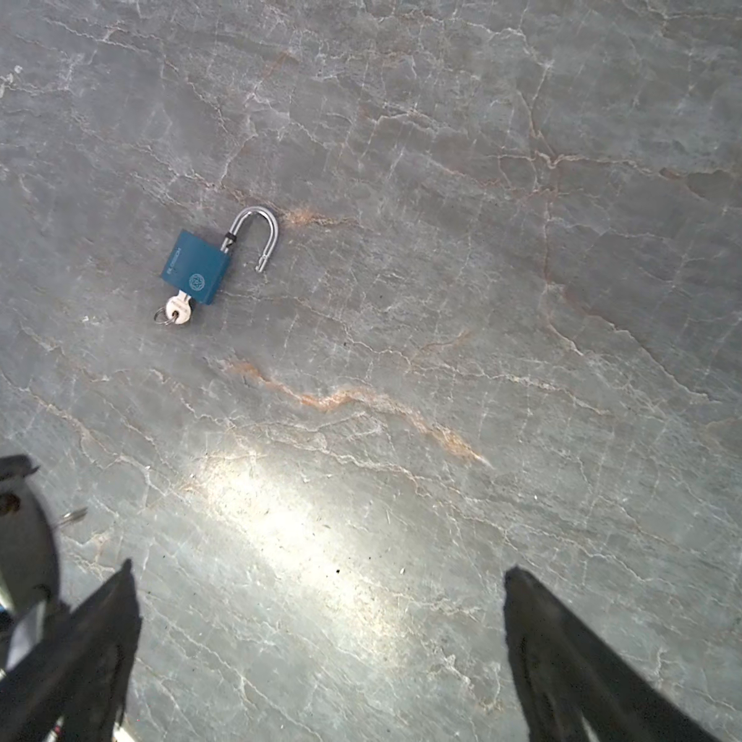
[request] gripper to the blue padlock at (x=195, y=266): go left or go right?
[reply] Left.
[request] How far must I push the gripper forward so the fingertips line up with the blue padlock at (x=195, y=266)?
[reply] 8.2 inches.
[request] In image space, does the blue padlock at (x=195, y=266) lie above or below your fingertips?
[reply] Above.
